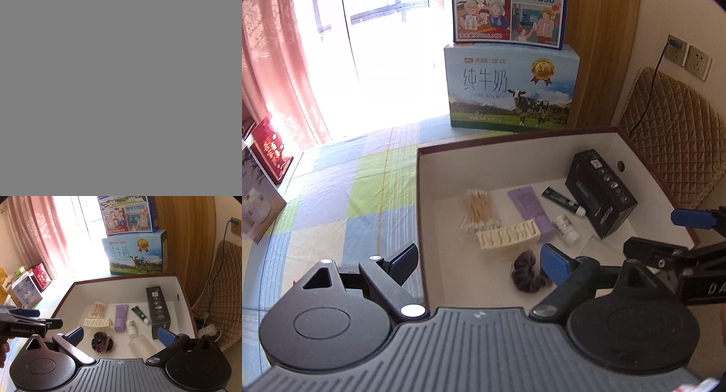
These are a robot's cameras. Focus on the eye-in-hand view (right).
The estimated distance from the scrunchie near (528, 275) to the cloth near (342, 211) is 35.6 cm.
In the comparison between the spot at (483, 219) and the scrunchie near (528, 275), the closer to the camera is the scrunchie near (528, 275).
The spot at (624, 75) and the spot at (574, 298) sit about 90.6 cm from each other.
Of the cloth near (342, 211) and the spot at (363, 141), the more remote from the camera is the spot at (363, 141).
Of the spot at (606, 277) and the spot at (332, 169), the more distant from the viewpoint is the spot at (332, 169).
